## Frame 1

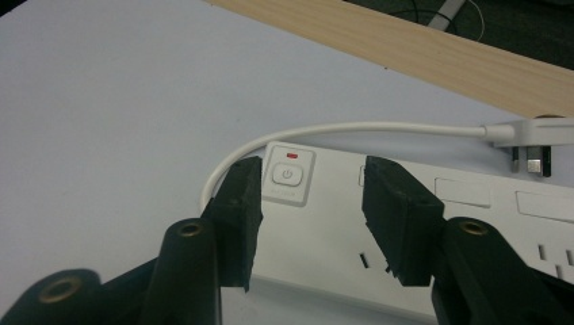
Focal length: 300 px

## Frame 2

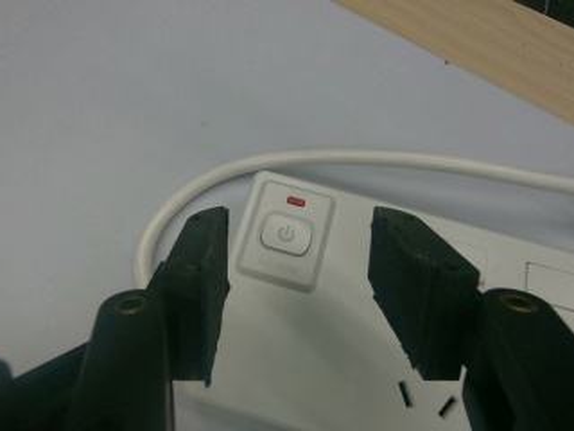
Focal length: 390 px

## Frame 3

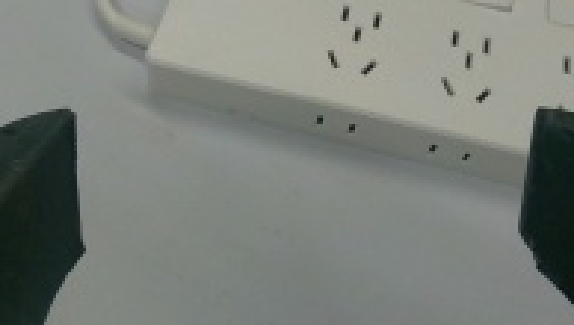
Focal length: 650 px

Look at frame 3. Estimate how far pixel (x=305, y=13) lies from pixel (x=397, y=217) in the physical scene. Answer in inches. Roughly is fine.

roughly 3 inches

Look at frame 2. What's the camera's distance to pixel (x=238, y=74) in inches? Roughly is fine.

It's roughly 8 inches from the lens.

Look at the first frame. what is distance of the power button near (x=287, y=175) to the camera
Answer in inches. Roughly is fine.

Depth: 7 inches.

